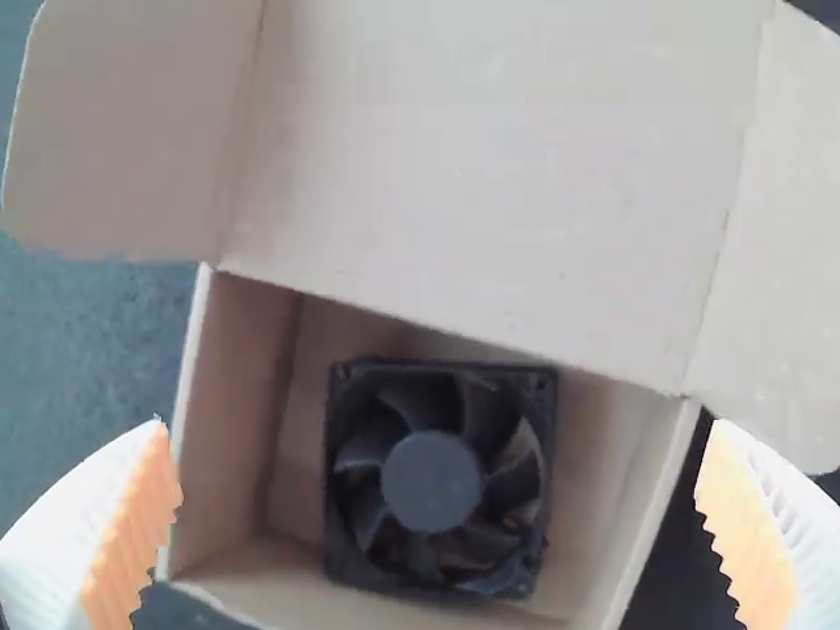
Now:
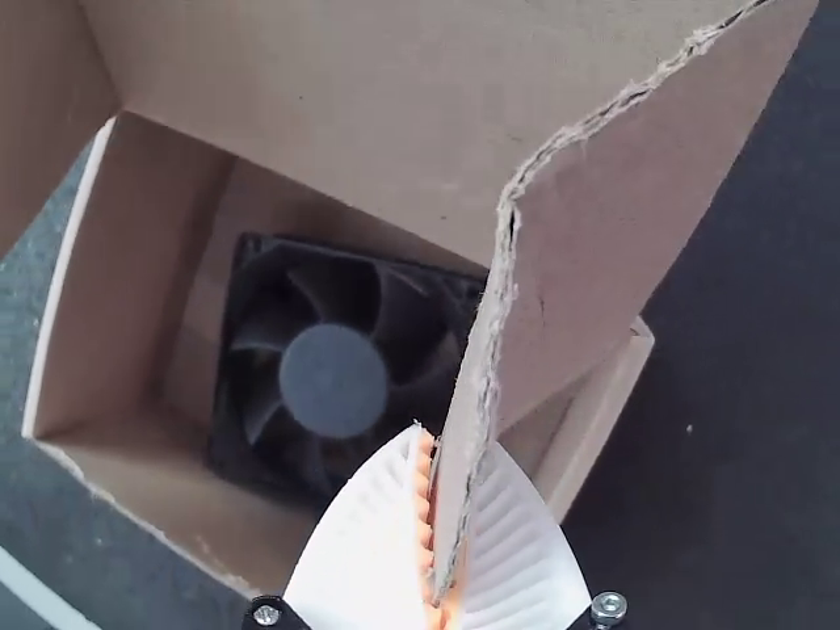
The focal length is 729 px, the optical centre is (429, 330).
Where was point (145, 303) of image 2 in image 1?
[245, 443]
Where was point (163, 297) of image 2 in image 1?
[259, 434]
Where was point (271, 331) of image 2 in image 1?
[367, 448]
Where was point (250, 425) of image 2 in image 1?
[361, 535]
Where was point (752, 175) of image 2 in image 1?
hidden
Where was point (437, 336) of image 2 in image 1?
[516, 427]
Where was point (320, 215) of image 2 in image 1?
[390, 339]
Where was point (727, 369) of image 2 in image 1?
hidden
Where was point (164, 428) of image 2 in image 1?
[279, 550]
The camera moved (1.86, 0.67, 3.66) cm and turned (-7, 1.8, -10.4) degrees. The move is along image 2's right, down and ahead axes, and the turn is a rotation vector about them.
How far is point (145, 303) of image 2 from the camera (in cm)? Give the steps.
Same point in image 1: (245, 443)
Lens distortion: too large to triangulate
Depth by eye: about 26.6 cm
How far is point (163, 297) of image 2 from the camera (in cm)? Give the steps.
Same point in image 1: (259, 434)
Lens distortion: too large to triangulate
Depth by eye: about 27.7 cm
